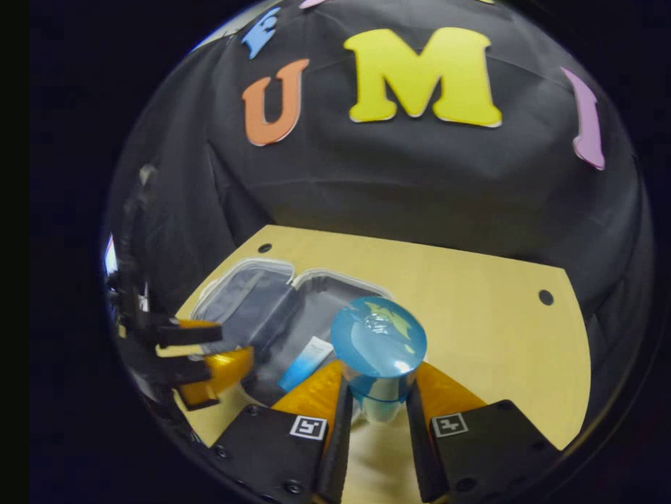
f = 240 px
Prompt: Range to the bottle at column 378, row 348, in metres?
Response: 0.074

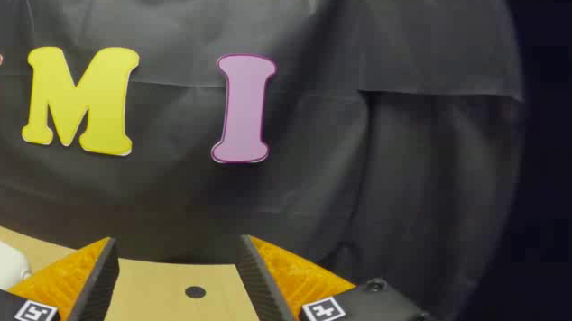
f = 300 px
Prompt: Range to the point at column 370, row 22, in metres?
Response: 0.969

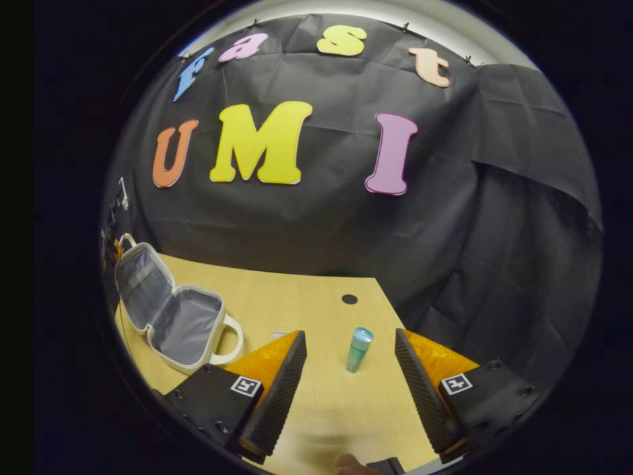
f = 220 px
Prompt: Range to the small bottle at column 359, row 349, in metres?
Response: 0.349

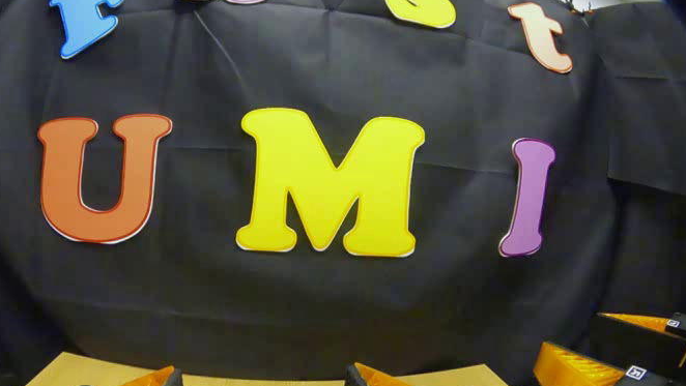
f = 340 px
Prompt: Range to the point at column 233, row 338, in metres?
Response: 0.568

